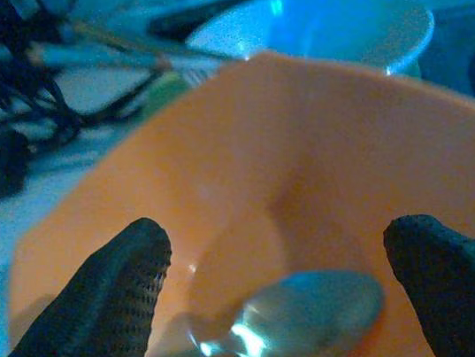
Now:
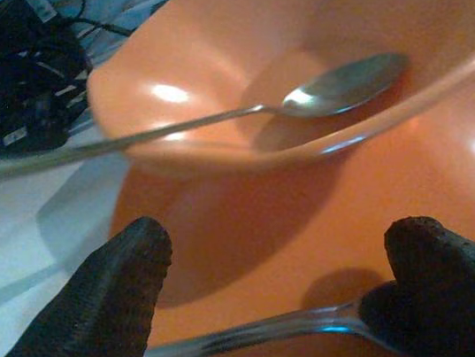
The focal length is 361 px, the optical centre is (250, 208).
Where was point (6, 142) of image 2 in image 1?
out of view
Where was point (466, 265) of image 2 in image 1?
on the gripper
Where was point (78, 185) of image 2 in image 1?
hidden
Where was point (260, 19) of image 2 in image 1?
[254, 174]
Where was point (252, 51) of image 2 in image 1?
[238, 207]
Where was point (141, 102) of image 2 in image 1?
hidden
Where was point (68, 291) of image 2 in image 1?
on the gripper
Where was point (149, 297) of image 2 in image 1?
on the gripper
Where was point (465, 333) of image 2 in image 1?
on the gripper
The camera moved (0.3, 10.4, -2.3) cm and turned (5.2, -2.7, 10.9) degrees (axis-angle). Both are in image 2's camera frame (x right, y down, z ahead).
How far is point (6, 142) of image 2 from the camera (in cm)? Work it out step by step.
Match in image 1: out of view, so can't triangulate
Estimated depth ≈ 31.6 cm
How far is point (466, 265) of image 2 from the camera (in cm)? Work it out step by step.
Match in image 1: it moves with the camera, so can't triangulate
Estimated depth ≈ 7.0 cm
